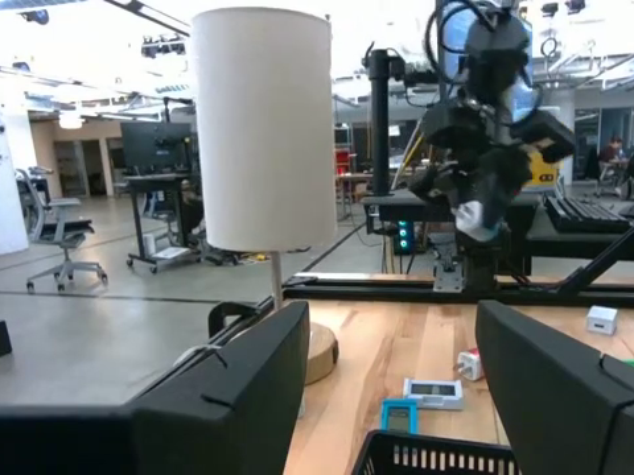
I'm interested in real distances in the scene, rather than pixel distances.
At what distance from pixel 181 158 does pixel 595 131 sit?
4.162 meters

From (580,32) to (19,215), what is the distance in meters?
6.197

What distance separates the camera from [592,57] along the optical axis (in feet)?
13.387

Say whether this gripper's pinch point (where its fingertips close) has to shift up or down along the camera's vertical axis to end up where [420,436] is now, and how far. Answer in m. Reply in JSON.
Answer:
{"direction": "down", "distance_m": 0.127}

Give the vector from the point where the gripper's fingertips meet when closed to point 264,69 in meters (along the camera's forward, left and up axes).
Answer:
(0.324, 0.071, 0.187)

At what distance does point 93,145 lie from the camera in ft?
18.610

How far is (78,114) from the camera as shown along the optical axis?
17.852ft

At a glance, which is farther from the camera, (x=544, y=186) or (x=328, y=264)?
(x=328, y=264)

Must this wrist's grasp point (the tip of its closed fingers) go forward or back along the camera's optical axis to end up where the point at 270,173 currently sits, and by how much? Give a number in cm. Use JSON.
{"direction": "forward", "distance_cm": 34.3}

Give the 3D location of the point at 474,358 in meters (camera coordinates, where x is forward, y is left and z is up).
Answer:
(0.493, -0.189, -0.144)

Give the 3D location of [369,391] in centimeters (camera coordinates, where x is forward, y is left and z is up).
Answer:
(47.8, -6.0, -17.4)

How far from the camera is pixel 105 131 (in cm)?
560.1

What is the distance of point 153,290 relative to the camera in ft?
12.009

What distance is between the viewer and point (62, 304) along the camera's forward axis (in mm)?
3482

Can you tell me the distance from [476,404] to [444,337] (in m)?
0.169

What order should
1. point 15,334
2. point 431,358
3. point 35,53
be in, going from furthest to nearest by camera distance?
point 35,53 > point 15,334 > point 431,358

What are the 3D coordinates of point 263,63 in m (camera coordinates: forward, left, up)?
(0.430, 0.052, 0.172)

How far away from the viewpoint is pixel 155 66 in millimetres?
5136

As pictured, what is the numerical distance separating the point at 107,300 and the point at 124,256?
1.361 metres

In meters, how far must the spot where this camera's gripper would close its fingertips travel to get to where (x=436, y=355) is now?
0.477

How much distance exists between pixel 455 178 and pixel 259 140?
0.217 meters

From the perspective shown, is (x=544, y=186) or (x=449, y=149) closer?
(x=449, y=149)

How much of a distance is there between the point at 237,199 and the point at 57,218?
4.227 meters

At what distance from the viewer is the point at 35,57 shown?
16.329 ft

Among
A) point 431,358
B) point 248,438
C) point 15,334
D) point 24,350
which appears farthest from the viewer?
point 15,334

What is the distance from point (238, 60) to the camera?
16.87 inches
